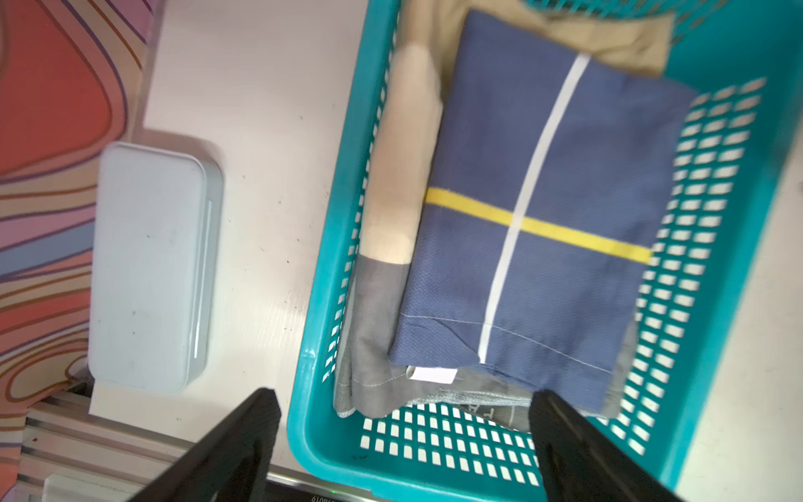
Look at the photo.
Depth to the pillowcase at (544, 217), please. About 7.6 inches.
What distance is the pale tin box at (147, 265) from the camera at? About 9.5 inches.
hmm, the pale tin box at (147, 265)... left of my hand or right? Left.
Is the gripper lined up with the pillowcase at (544, 217) to within 1.6 inches? No.
